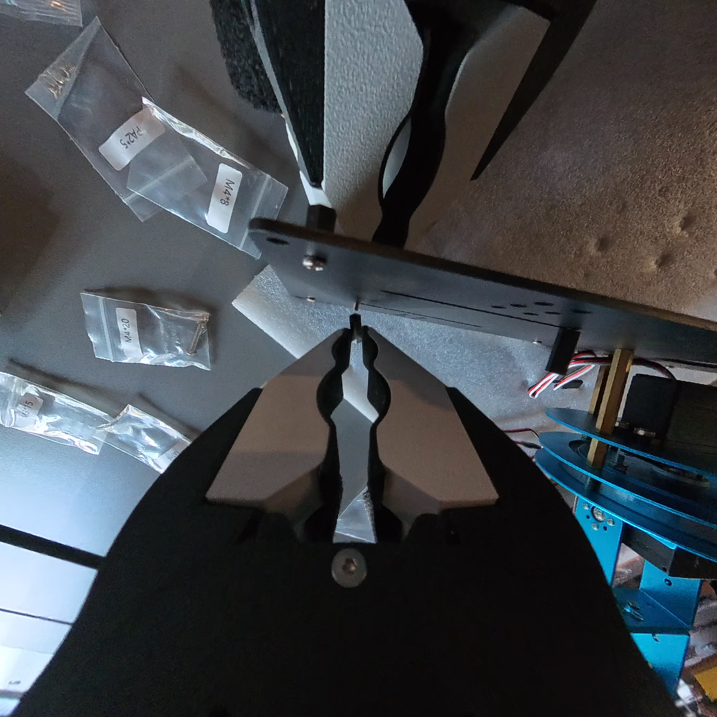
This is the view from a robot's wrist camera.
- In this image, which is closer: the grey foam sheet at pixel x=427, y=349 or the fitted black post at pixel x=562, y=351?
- The fitted black post
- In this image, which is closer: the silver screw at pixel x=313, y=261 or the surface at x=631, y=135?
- The silver screw at pixel x=313, y=261
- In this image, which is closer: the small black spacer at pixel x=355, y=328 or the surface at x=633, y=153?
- The small black spacer at pixel x=355, y=328
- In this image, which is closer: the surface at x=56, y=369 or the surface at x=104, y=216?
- The surface at x=104, y=216
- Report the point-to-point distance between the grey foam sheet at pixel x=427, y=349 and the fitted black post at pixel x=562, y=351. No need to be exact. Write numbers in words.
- Ten centimetres
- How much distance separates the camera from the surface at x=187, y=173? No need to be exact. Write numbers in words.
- Fourteen centimetres
